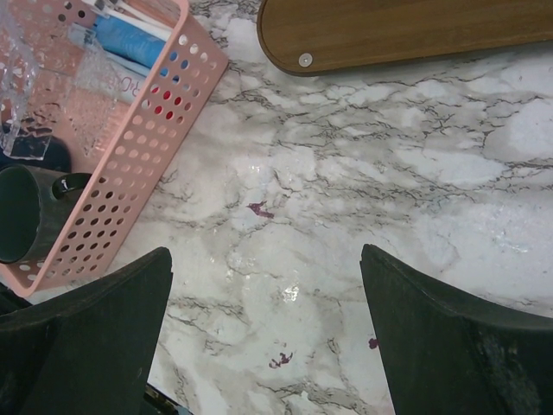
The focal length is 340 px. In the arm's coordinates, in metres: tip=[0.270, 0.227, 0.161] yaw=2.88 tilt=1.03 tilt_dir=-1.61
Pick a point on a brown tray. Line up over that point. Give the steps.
Brown tray: pixel (308, 36)
Where the gripper would land: (335, 251)
Error right in the image ≈ -0.008 m
Error up in the image ≈ 0.175 m
Image right, in the arm's axes = (cos(yaw), sin(yaw)) = (cos(2.88), sin(2.88)) = (-0.966, 0.259)
Image up, in the arm's axes = (-sin(yaw), cos(yaw)) = (-0.259, -0.966)
Move = error right × image right + error up × image up = -0.008 × (-0.966, 0.259) + 0.175 × (-0.259, -0.966) = (-0.038, -0.171) m
Goal = tip + move = (0.270, 0.227) + (-0.038, -0.171) = (0.232, 0.056) m
Distance to move = √((-0.038)² + (-0.171)²) = 0.175 m
Lined up before the move (within 0.02 m)? 0.175 ≥ 0.02, so no
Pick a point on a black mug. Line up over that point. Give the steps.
Black mug: pixel (39, 198)
Where the gripper would land: (335, 251)
Error right in the image ≈ -0.232 m
Error up in the image ≈ 0.050 m
Image right, in the arm's axes = (cos(yaw), sin(yaw)) = (cos(2.88), sin(2.88)) = (-0.966, 0.259)
Image up, in the arm's axes = (-sin(yaw), cos(yaw)) = (-0.259, -0.966)
Move = error right × image right + error up × image up = -0.232 × (-0.966, 0.259) + 0.050 × (-0.259, -0.966) = (0.211, -0.108) m
Goal = tip + move = (0.270, 0.227) + (0.211, -0.108) = (0.481, 0.119) m
Distance to move = √(0.211² + (-0.108)²) = 0.237 m
Lined up before the move (within 0.02 m)? 0.237 ≥ 0.02, so no
